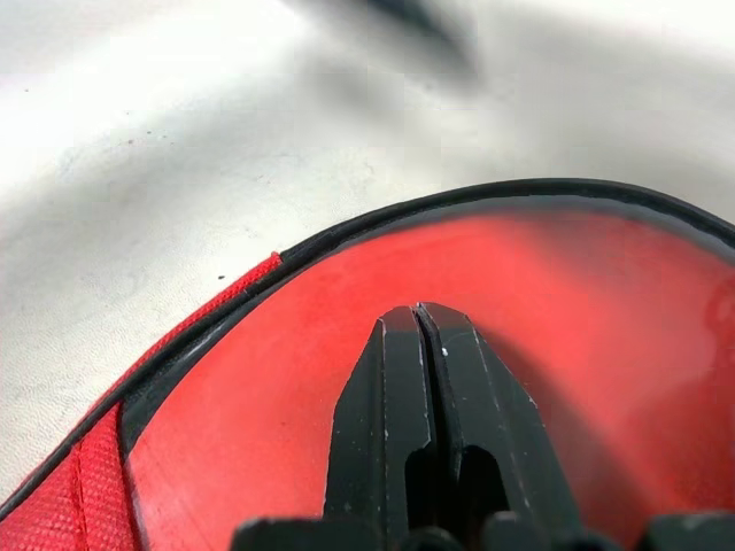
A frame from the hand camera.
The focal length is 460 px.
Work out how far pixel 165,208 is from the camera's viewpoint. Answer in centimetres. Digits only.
15.8
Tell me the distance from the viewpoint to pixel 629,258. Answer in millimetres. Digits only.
114
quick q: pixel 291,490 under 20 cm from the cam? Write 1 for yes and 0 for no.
1
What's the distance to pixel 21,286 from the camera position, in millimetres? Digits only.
144
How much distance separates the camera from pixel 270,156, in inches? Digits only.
6.6
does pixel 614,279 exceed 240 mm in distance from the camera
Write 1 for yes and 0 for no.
0
